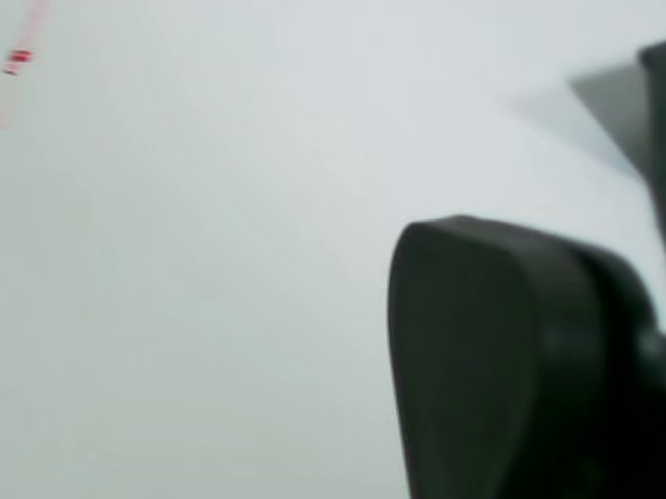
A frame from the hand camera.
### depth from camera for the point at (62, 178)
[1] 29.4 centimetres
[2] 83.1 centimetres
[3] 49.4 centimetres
1

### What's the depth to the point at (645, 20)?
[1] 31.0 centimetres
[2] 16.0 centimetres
1

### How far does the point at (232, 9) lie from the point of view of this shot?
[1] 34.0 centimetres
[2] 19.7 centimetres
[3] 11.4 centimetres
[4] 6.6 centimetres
1

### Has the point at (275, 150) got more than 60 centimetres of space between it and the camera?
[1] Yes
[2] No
2

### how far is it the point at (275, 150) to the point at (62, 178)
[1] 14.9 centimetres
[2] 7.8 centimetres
2

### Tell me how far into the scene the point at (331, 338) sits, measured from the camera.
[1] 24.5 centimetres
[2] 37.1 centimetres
1

